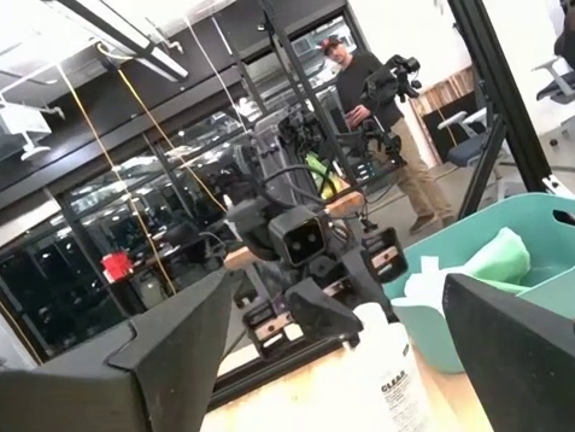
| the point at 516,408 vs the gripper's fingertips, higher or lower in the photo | Lower. |
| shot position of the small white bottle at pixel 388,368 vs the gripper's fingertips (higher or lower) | Lower. |
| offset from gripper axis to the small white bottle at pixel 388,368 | Right 5.8 cm and down 17.1 cm. |
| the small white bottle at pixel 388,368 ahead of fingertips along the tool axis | 16.8 cm. |
